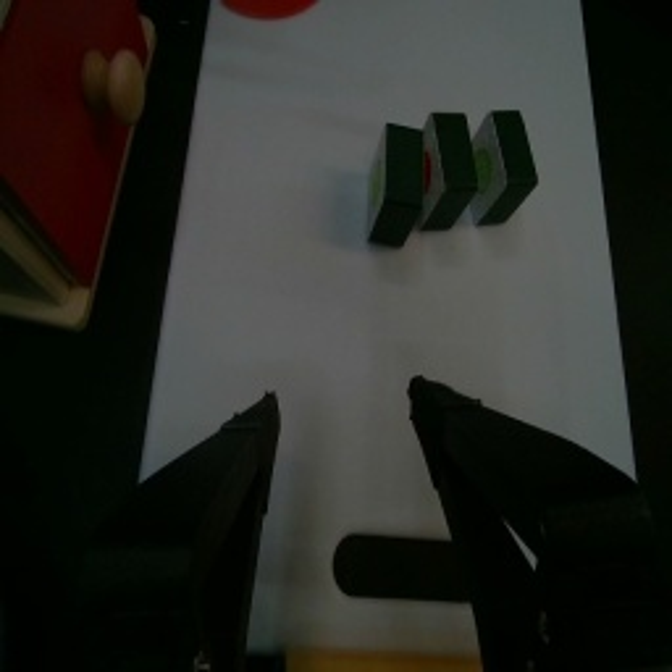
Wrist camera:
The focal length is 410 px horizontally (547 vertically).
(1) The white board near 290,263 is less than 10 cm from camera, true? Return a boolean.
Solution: false
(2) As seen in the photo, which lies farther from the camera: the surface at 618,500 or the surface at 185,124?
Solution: the surface at 185,124
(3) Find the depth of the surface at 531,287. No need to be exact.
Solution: ~24 cm
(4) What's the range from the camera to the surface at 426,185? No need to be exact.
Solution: ~22 cm
